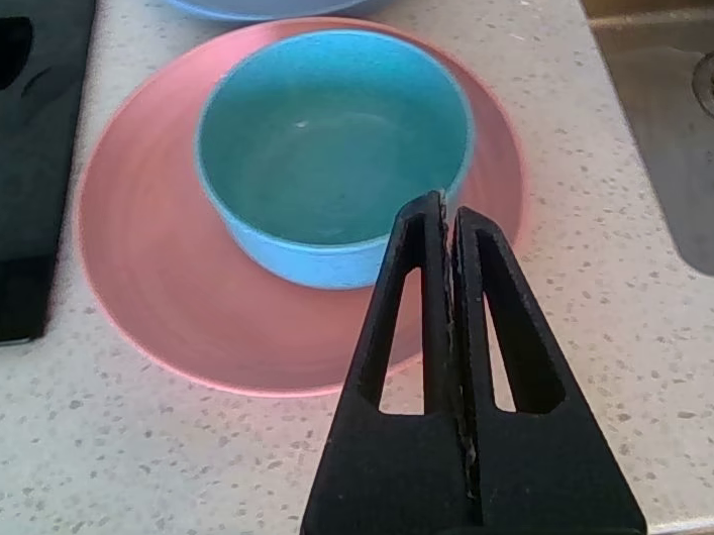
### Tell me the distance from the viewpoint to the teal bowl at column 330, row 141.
12.1 inches

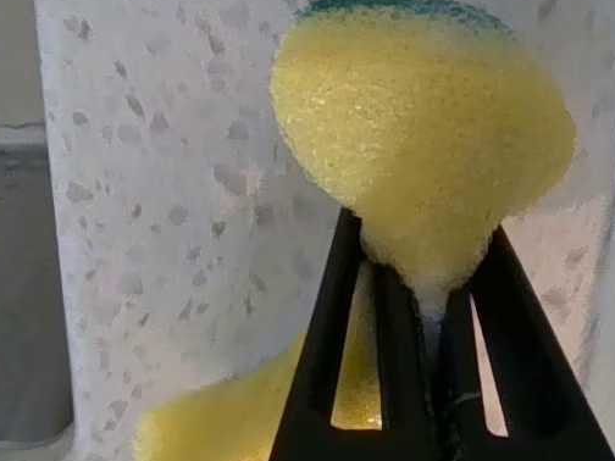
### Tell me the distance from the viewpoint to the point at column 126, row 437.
6.8 inches

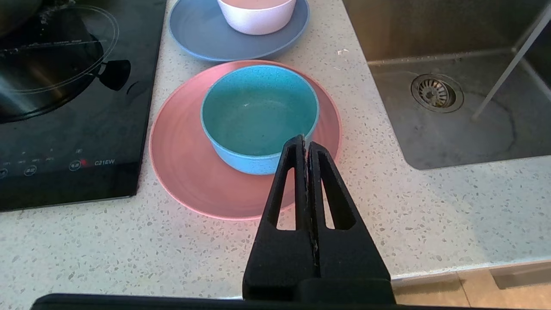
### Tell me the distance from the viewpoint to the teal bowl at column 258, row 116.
12.1 inches

